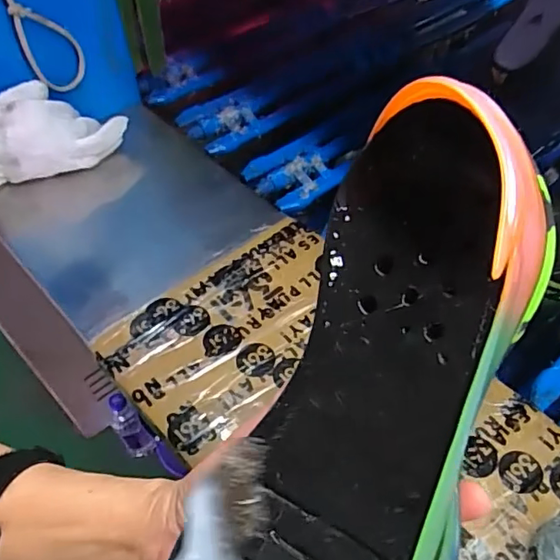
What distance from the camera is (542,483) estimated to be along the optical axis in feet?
1.312

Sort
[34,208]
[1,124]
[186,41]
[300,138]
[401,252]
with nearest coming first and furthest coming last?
[401,252] → [1,124] → [34,208] → [300,138] → [186,41]

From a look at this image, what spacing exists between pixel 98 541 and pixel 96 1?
646mm

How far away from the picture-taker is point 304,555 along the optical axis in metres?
0.220

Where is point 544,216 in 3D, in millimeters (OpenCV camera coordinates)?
(95, -23, 189)

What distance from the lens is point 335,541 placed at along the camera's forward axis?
0.703ft

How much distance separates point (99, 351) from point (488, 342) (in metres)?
0.388

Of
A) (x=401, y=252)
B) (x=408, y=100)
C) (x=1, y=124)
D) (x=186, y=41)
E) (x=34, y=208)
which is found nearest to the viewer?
(x=408, y=100)

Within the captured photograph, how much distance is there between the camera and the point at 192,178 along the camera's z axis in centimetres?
65.4

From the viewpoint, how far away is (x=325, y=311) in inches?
9.04

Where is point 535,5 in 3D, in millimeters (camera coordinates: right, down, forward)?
(363, -389, 768)

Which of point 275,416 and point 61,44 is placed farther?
point 61,44

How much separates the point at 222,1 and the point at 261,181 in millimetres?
492

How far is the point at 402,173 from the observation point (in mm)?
221

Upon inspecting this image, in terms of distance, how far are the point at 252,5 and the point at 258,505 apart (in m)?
0.961

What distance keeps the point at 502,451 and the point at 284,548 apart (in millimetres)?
264

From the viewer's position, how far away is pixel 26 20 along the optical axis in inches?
23.18

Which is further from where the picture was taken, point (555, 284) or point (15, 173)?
point (15, 173)

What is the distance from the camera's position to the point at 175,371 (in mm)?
475

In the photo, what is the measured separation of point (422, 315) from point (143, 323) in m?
0.351

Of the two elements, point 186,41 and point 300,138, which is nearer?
point 300,138

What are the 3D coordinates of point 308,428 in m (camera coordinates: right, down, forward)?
(0.012, 0.064, 0.229)

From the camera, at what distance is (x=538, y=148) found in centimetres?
71.8
